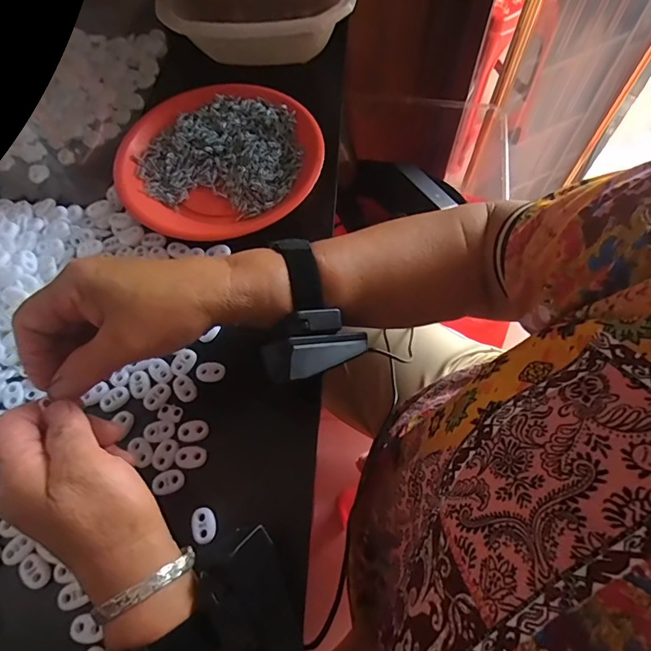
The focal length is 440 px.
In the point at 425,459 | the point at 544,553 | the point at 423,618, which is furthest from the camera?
the point at 425,459

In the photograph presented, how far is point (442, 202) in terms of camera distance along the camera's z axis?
702 mm

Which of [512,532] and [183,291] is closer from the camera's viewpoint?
[512,532]

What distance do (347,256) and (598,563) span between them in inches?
8.21

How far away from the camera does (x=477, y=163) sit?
761 mm

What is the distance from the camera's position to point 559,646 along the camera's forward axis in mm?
161

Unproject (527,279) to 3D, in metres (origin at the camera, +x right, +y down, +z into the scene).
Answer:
(0.125, -0.028, 0.272)

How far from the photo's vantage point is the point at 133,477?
23.7 centimetres

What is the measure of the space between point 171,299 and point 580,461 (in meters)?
0.22

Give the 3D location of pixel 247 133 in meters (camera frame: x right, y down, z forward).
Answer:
(-0.078, -0.193, 0.442)

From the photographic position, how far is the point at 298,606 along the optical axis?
0.28m

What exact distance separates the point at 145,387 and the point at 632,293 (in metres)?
0.32

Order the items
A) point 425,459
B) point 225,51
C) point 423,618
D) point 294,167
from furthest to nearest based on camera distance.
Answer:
1. point 225,51
2. point 294,167
3. point 425,459
4. point 423,618

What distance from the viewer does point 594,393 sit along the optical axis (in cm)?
18.8

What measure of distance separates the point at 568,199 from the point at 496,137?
1.713 ft

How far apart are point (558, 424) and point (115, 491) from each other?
0.21 metres

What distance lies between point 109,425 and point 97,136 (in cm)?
33.3

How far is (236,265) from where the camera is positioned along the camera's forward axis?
0.27 m

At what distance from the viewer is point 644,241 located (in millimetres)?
195

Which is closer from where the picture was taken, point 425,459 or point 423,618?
point 423,618

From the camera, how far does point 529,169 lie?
0.98 metres

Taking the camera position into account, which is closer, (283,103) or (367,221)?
(283,103)

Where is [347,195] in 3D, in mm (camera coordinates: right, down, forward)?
(38, -227, 772)
